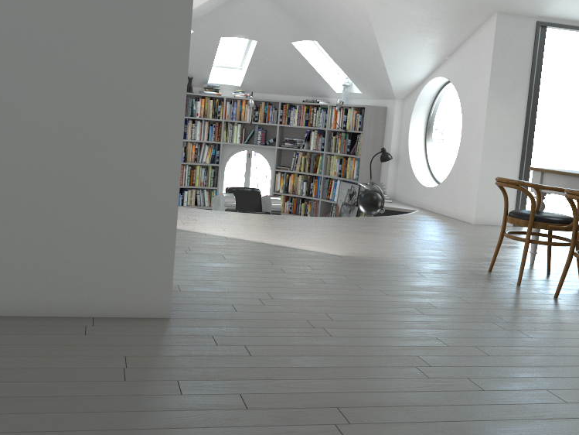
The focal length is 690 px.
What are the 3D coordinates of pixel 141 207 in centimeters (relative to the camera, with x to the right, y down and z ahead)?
(-70, -5, 323)

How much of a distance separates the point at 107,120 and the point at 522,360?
7.24ft

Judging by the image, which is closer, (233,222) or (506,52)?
(233,222)

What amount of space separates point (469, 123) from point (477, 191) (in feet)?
2.81

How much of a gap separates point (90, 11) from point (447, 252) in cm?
392

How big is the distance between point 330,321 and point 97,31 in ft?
5.99

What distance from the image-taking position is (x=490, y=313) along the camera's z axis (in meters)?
4.04

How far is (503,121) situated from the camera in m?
8.03

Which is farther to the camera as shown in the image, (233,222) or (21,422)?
(233,222)

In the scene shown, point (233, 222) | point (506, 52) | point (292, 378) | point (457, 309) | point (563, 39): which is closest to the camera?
point (292, 378)

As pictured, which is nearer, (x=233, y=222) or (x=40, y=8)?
(x=40, y=8)

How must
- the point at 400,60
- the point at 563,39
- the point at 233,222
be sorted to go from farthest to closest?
the point at 563,39 → the point at 400,60 → the point at 233,222

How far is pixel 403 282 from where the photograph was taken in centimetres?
463

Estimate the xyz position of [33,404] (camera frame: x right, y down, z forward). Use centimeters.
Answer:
(-84, 62, 226)

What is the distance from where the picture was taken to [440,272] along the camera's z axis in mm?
5109

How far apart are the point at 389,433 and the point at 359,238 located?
13.2ft

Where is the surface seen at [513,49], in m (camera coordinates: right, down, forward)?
(2.59, -1.93, 7.93)

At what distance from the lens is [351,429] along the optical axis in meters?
2.32

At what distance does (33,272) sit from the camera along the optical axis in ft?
10.3

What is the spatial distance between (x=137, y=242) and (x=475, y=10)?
19.2ft

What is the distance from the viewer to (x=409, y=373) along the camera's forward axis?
9.54 ft

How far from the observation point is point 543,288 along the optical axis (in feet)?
16.0

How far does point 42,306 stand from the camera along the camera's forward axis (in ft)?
10.4
